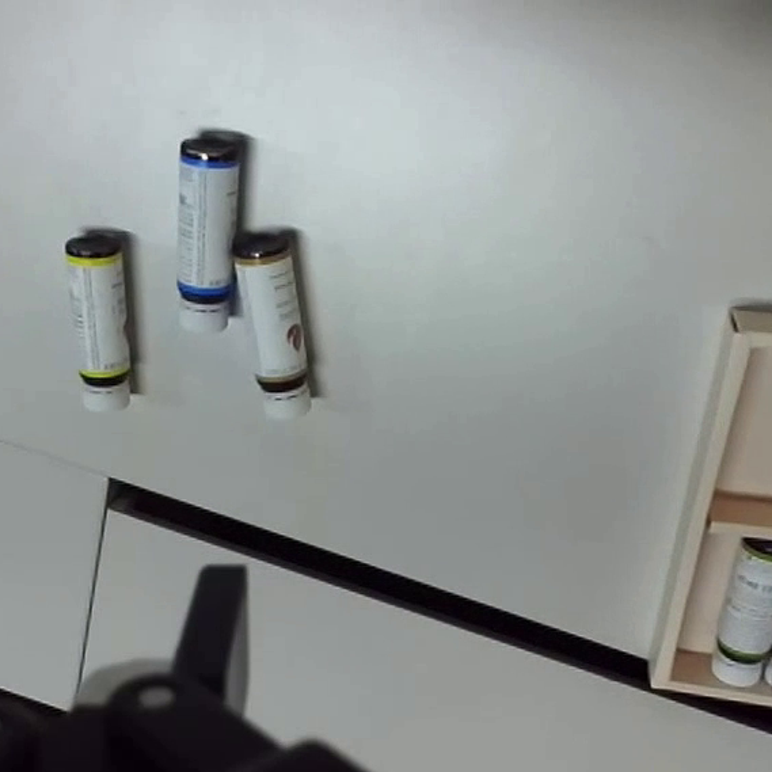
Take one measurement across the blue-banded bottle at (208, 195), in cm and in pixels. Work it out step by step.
Actual span ≈ 7.4 cm
Edges: (200, 312), (213, 129)
Span in the image = √((213 - 200)² + (312 - 129)²) = 183 px
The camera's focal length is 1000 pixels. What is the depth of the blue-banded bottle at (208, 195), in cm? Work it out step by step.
Depth = focal length · actual span / span in the image = 1000 · 7.4 / 183 = 40.4 cm
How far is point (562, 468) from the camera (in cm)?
45.1
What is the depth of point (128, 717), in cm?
11.1
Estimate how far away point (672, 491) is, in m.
0.445
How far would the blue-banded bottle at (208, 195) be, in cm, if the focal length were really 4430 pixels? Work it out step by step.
Depth = focal length · actual span / span in the image = 4430 · 7.4 / 183 = 179.1 cm
